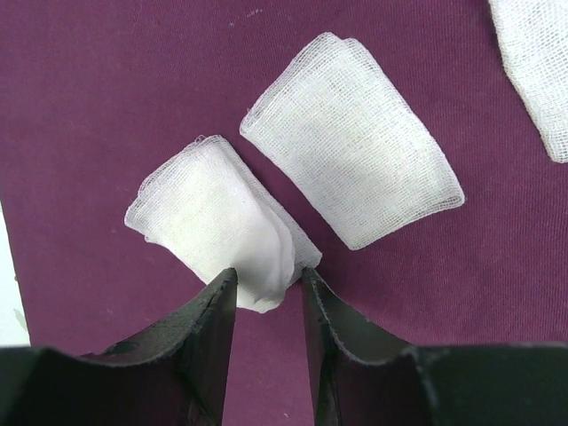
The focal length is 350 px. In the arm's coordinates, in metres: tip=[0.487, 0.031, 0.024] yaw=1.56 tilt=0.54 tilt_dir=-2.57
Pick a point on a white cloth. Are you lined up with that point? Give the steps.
White cloth: at (201, 206)
Spot straight below the gripper: (270, 272)
Error right in the image: about -0.024 m
Error up in the image: about 0.031 m
Image right, in the arm's axes = (cos(yaw), sin(yaw)) = (cos(1.56), sin(1.56)) = (0.011, 1.000)
Image up, in the arm's axes = (-sin(yaw), cos(yaw)) = (-1.000, 0.011)
Move = error right * image right + error up * image up = -0.024 * (0.011, 1.000) + 0.031 * (-1.000, 0.011) = (-0.031, -0.024) m
New position = tip + move = (0.487, 0.031) + (-0.031, -0.024) = (0.456, 0.007) m
Length of the move = sqrt((-0.031)^2 + (-0.024)^2) = 0.039 m
Lined up (within 0.02 m)? 0.039 >= 0.02, so no
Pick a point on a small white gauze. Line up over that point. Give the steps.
Small white gauze: at (332, 122)
Spot straight below the gripper: (270, 272)
Error right in the image: about 0.022 m
Error up in the image: about 0.063 m
Image right, in the arm's axes = (cos(yaw), sin(yaw)) = (cos(1.56), sin(1.56)) = (0.011, 1.000)
Image up, in the arm's axes = (-sin(yaw), cos(yaw)) = (-1.000, 0.011)
Move = error right * image right + error up * image up = 0.022 * (0.011, 1.000) + 0.063 * (-1.000, 0.011) = (-0.063, 0.023) m
New position = tip + move = (0.487, 0.031) + (-0.063, 0.023) = (0.424, 0.054) m
Length of the move = sqrt((-0.063)^2 + 0.023^2) = 0.067 m
Already lined up (within 0.02 m)? 0.067 >= 0.02, so no
